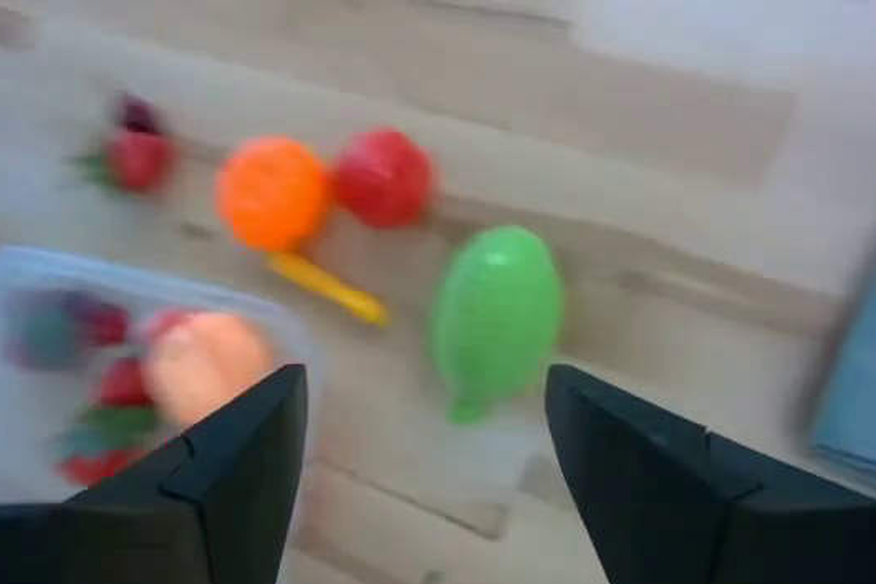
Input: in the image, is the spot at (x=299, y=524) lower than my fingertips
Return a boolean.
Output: True.
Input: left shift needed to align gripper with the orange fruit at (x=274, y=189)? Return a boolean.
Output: True
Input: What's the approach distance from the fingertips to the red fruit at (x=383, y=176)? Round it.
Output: 0.13 metres.
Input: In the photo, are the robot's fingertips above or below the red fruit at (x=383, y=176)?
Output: Below.
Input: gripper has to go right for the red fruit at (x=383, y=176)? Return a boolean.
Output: False
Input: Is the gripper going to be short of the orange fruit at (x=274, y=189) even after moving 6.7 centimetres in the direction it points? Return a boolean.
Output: True
